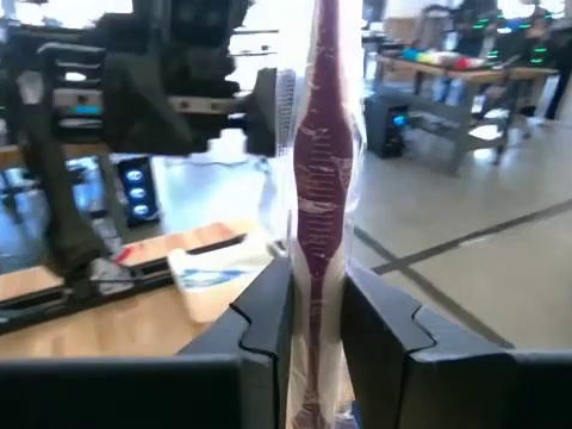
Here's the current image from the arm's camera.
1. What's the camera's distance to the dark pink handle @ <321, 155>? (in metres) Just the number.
0.08
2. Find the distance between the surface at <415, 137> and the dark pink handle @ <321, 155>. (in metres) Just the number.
3.87
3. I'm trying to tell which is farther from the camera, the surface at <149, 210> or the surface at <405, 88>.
surface at <405, 88>
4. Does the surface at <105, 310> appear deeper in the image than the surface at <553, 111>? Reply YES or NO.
NO
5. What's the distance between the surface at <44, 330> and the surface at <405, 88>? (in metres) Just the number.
3.77
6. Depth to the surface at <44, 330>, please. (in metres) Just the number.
0.66
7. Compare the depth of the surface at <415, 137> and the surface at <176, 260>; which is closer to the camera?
surface at <176, 260>
